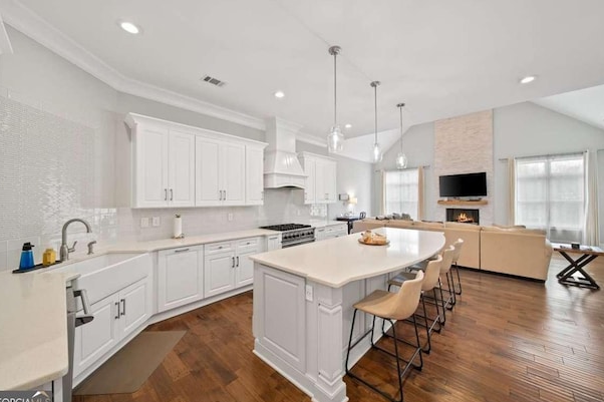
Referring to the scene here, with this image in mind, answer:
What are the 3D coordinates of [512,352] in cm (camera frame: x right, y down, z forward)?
(191, 137, 209)

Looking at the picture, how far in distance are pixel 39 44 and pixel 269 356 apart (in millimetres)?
3321

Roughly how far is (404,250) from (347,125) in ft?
10.4

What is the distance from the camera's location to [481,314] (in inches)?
109

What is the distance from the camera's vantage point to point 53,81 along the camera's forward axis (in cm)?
220

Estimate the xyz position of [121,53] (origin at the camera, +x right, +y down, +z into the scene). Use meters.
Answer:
(-1.80, -1.48, 2.40)

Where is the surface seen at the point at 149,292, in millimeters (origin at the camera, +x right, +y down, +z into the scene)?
(-1638, 987, 2618)

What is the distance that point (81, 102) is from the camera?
8.08 feet

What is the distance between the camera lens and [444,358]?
205 cm

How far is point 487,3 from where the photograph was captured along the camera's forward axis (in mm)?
1703

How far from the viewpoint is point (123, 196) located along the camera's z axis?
287 centimetres

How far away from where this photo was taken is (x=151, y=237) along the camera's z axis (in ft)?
10.2

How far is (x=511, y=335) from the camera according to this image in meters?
2.34

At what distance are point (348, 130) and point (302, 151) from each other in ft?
3.65

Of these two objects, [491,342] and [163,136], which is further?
[163,136]

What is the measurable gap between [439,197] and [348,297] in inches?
274

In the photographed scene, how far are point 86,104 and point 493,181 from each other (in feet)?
29.2

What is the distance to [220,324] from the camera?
2.69 meters

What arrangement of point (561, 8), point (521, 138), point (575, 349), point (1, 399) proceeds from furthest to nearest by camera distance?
point (521, 138) > point (575, 349) > point (561, 8) > point (1, 399)

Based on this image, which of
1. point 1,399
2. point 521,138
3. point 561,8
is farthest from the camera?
point 521,138

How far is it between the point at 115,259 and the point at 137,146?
4.16 ft

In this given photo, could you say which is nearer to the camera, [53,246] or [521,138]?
[53,246]

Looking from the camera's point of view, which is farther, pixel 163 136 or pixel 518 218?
pixel 518 218
